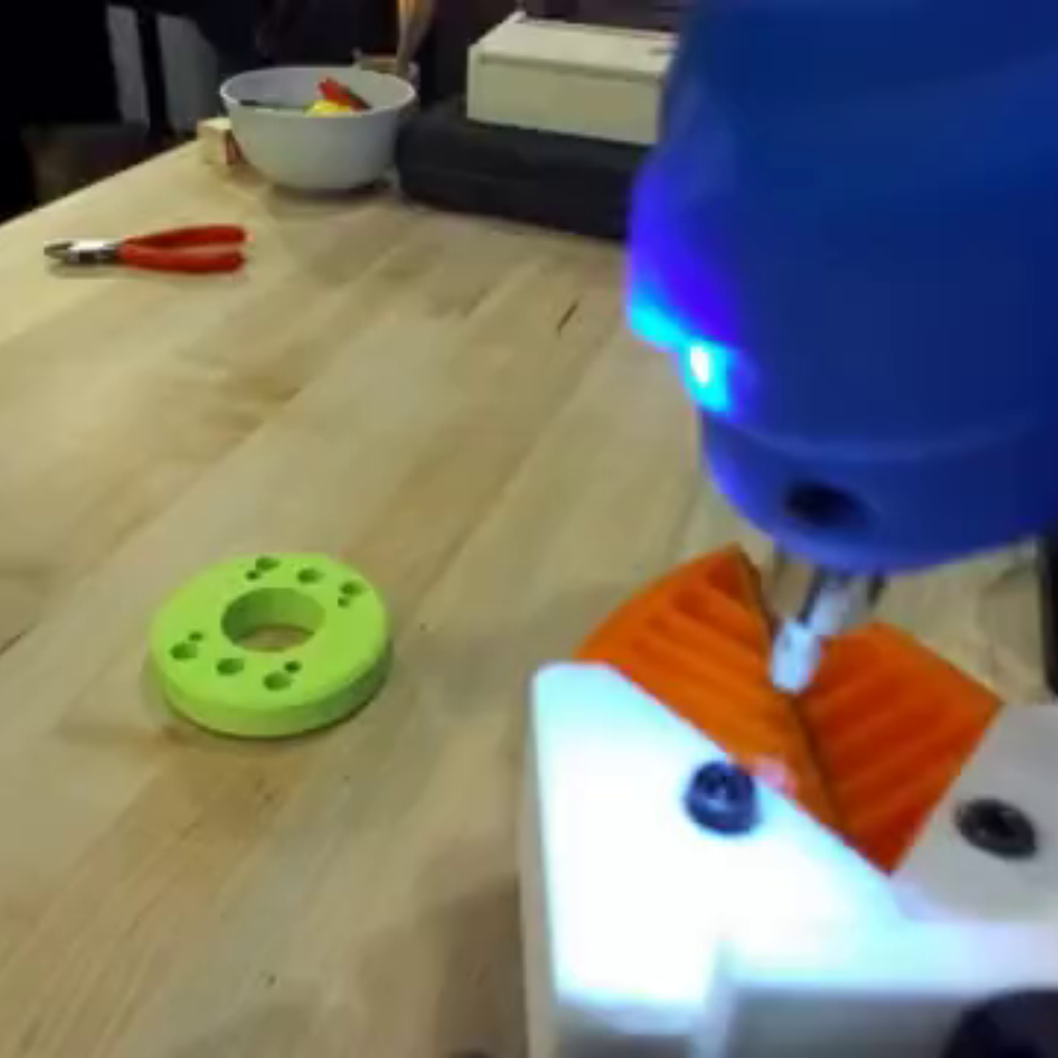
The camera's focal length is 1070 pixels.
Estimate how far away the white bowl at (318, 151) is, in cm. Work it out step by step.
True size ≈ 12.5 cm
Edges: (233, 127), (398, 127)
Size in the image = 398 - 233 = 165 px
Distance = focal length * true size / size in the image = 1070 * 12.5 / 165 = 81.1 cm
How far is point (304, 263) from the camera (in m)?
0.742
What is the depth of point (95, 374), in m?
0.598
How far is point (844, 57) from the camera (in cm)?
6.2
